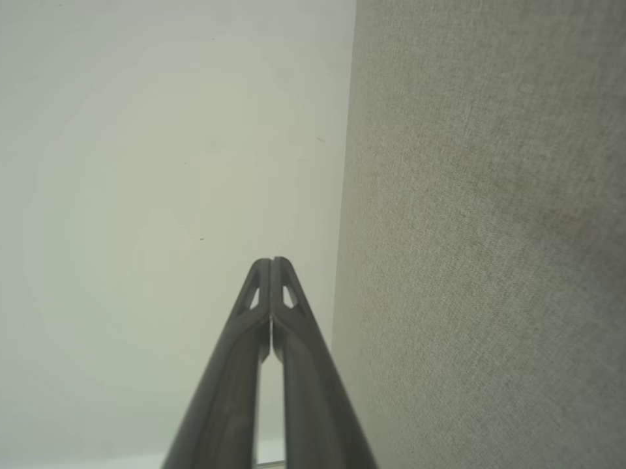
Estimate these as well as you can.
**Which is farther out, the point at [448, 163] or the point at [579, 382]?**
the point at [448, 163]

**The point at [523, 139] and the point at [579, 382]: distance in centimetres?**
9.7 centimeters

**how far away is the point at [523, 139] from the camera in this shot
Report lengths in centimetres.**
14.4 centimeters

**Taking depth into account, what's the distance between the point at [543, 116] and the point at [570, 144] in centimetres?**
1.7 centimeters

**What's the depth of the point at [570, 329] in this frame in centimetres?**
12.3 centimeters

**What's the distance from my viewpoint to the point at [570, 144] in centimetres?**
12.3 centimeters

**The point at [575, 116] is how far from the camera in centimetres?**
12.1 centimeters

